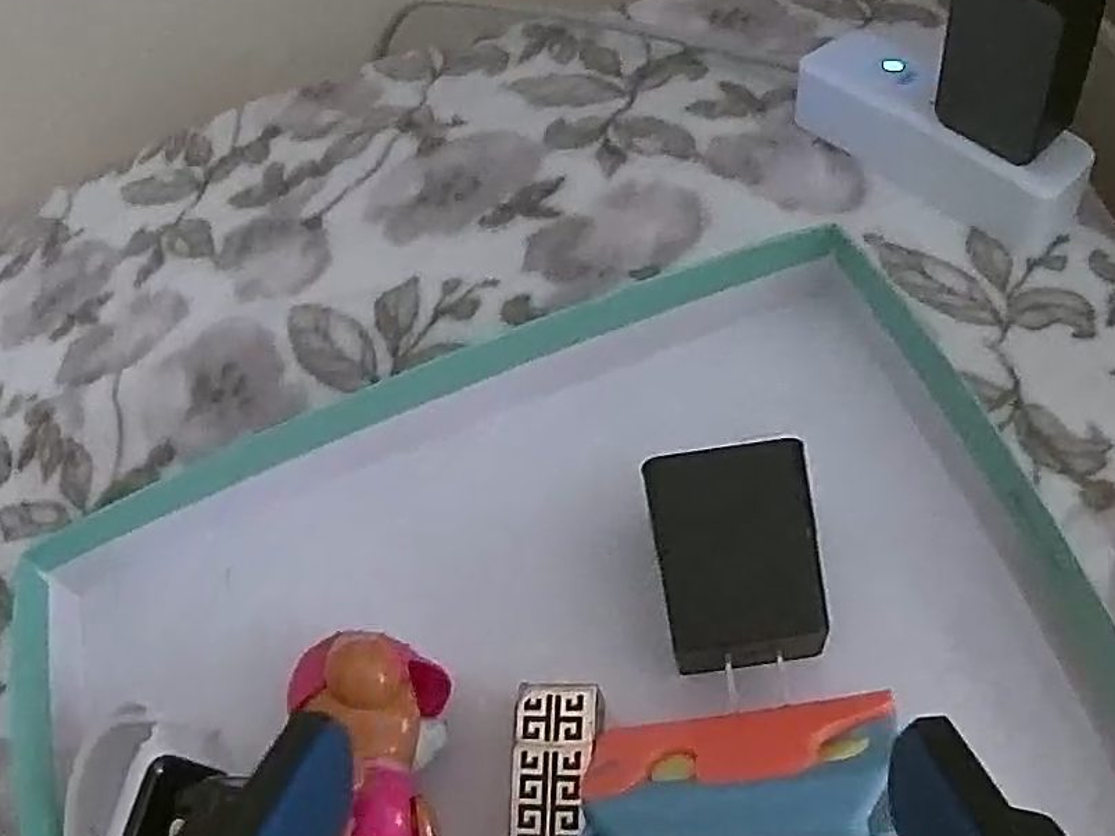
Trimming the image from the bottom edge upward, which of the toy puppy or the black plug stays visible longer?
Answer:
the black plug
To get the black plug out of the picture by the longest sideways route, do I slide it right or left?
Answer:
left
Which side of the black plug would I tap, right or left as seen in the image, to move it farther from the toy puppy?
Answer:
left
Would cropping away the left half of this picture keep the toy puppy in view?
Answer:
no
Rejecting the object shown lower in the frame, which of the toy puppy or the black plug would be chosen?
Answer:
the black plug
